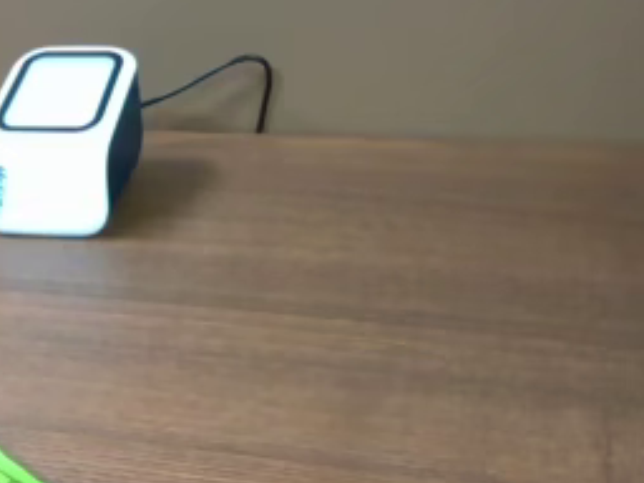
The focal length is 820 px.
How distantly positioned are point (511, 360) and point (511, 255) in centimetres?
9.5

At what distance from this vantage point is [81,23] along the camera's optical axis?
2.013 feet

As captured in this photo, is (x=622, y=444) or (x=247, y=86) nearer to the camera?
(x=622, y=444)

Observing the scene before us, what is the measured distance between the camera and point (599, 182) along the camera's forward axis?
55.8 cm

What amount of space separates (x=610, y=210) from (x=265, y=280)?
0.227m

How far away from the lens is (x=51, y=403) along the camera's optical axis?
0.379m

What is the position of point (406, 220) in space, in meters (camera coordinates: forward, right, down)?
(0.519, 0.052, -0.014)

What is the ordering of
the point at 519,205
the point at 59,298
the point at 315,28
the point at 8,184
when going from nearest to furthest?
the point at 59,298 → the point at 8,184 → the point at 519,205 → the point at 315,28

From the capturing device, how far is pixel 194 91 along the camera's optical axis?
0.633 m

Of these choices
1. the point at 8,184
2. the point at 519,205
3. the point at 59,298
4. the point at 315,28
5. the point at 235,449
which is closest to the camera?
the point at 235,449

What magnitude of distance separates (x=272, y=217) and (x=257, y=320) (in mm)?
108

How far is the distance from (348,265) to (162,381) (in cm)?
13.5

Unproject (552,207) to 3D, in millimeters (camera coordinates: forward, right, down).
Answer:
(532, 147, -23)

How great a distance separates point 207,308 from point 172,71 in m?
0.256

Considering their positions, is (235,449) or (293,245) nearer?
(235,449)

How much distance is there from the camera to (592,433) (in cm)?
36.4

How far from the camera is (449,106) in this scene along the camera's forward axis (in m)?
0.614

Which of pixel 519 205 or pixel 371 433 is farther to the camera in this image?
pixel 519 205

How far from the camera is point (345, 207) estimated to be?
536 mm

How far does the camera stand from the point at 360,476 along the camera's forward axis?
34.3 centimetres

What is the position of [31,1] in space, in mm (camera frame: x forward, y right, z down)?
(610, -227, -187)

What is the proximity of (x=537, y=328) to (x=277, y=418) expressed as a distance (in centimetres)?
14.3

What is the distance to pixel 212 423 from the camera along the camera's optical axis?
36.9 centimetres
